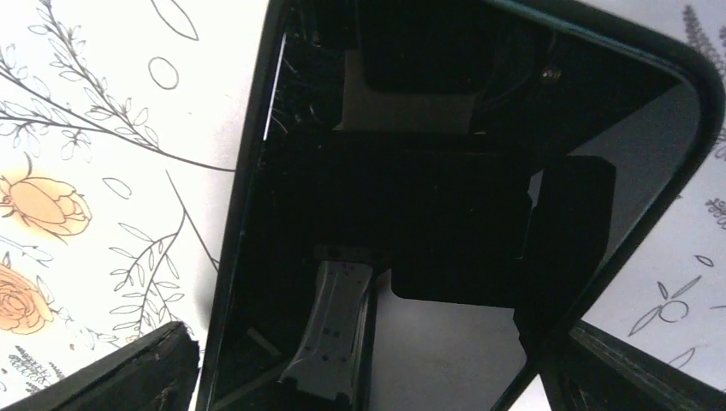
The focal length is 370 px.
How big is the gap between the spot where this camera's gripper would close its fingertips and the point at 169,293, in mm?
56

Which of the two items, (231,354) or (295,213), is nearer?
(295,213)

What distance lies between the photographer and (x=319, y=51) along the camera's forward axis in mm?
69

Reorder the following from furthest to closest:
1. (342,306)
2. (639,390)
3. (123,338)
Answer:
(123,338) > (342,306) > (639,390)

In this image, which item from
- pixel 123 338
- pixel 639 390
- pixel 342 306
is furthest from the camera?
pixel 123 338

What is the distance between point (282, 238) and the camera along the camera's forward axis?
0.086 meters

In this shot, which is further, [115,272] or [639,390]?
[115,272]

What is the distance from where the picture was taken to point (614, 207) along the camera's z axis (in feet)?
0.252

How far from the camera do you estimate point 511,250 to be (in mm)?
82

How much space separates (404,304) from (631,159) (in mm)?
57

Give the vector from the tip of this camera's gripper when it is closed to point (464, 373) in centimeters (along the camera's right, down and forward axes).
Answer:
(2.5, 1.0, 0.2)

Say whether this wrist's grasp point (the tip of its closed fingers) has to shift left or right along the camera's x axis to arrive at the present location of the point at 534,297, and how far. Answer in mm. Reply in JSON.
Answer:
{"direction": "right", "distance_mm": 38}

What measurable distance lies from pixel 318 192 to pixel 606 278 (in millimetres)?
69

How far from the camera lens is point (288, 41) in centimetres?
6.9

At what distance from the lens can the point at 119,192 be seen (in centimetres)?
8.5

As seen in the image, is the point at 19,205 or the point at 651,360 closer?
the point at 651,360

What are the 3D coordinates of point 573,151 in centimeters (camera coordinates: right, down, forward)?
(4.2, -1.1, 7.3)

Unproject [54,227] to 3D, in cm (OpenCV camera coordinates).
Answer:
(-7.8, 0.5, 9.1)

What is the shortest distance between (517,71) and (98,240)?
10.4 centimetres

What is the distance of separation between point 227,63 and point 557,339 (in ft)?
0.320

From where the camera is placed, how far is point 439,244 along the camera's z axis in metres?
0.083

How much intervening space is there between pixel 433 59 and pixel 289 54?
0.089ft

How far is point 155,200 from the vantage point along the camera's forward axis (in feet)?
0.280

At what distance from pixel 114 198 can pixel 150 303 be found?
1.25 inches

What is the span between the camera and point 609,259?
82 mm

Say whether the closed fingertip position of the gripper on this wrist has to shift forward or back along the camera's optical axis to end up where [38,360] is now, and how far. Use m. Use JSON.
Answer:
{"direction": "forward", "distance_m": 0.019}

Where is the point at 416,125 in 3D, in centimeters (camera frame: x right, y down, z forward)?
(1.0, -1.7, 7.3)
